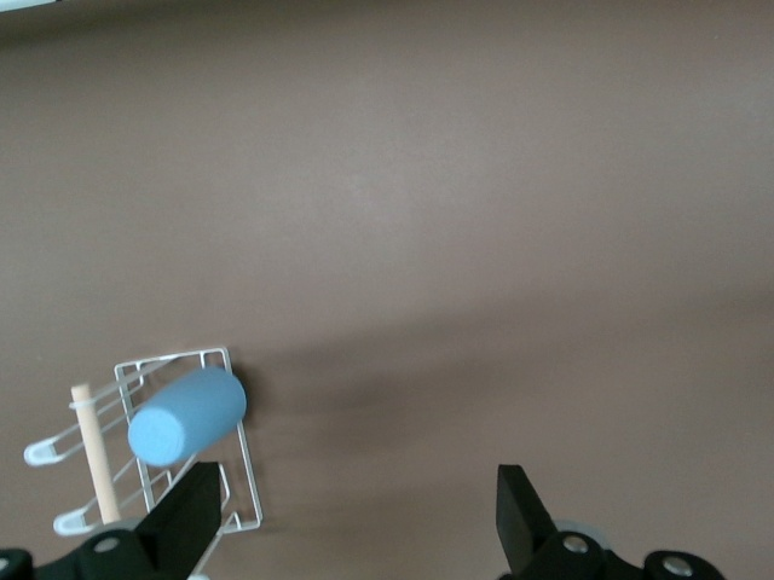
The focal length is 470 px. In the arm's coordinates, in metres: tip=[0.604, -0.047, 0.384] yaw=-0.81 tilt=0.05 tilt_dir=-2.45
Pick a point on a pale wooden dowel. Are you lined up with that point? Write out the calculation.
Pale wooden dowel: pixel (94, 465)
Going straight down, the gripper lands at: (383, 301)
Error right in the picture ≈ -0.254 m
Error up in the picture ≈ -0.117 m
Picture right, in the arm's axes = (cos(yaw), sin(yaw)) = (cos(-0.81), sin(-0.81)) = (0.689, -0.724)
Picture up, in the arm's axes = (-sin(yaw), cos(yaw)) = (0.724, 0.689)
Move = error right · picture right + error up · picture up = -0.254 · (0.689, -0.724) + (-0.117) · (0.724, 0.689) = (-0.260, 0.103) m
New position = tip + move = (0.604, -0.047) + (-0.260, 0.103) = (0.344, 0.056) m
Distance to move = √((-0.260)² + 0.103²) = 0.280 m
Lined up (within 0.02 m)? 0.280 ≥ 0.02, so no
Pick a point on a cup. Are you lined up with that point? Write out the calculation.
Cup: pixel (185, 418)
Going straight down, the gripper lands at: (383, 301)
Error right in the picture ≈ -0.182 m
Error up in the picture ≈ -0.086 m
Picture right, in the arm's axes = (cos(yaw), sin(yaw)) = (cos(-0.81), sin(-0.81)) = (0.689, -0.724)
Picture up, in the arm's axes = (-sin(yaw), cos(yaw)) = (0.724, 0.689)
Move = error right · picture right + error up · picture up = -0.182 · (0.689, -0.724) + (-0.086) · (0.724, 0.689) = (-0.188, 0.073) m
New position = tip + move = (0.604, -0.047) + (-0.188, 0.073) = (0.416, 0.026) m
Distance to move = √((-0.188)² + 0.073²) = 0.202 m
Lined up (within 0.02 m)? 0.202 ≥ 0.02, so no
